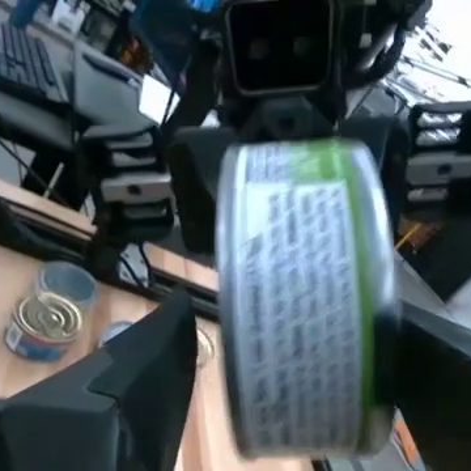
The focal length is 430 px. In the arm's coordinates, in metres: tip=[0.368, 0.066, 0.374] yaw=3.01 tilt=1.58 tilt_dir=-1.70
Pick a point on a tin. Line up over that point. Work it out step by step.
Tin: pixel (304, 237)
Spot straight below the gripper: below the image
Error right in the image: about -0.015 m
Error up in the image: about -0.019 m (measured parallel to the ground, though from here the point appears above the landing spot)
Image right, in the arm's axes = (cos(yaw), sin(yaw)) = (cos(3.01), sin(3.01)) = (-0.991, 0.131)
Image up, in the arm's axes = (-sin(yaw), cos(yaw)) = (-0.131, -0.991)
Move = error right * image right + error up * image up = -0.015 * (-0.991, 0.131) + (-0.019) * (-0.131, -0.991) = (0.017, 0.017) m
Goal = tip + move = (0.368, 0.066) + (0.017, 0.017) = (0.385, 0.083) m
Length of the move = sqrt(0.017^2 + 0.017^2) = 0.024 m
Already lined up (within 0.02 m)? 0.024 >= 0.02, so no
